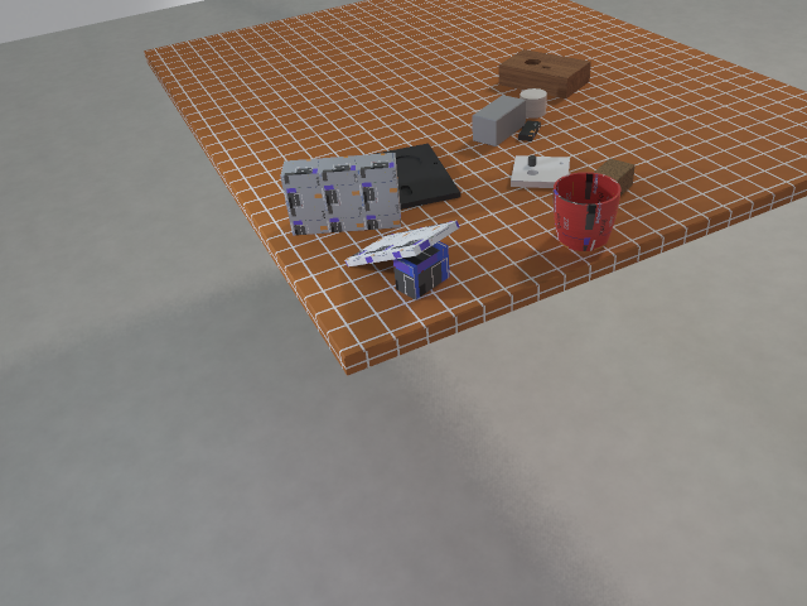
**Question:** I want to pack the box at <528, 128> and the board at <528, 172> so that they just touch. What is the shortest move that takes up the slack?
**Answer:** 7.1 cm

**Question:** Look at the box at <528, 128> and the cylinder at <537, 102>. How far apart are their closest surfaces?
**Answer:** 3.2 cm

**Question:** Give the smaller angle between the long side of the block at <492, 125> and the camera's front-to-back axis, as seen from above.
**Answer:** 42°

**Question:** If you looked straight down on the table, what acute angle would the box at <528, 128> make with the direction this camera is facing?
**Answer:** 26°

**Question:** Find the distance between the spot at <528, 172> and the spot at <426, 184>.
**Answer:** 15.9 cm

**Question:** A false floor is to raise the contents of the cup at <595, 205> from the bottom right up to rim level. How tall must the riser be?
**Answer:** 7.0 cm

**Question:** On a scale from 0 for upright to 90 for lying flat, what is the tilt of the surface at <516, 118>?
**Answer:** 0°

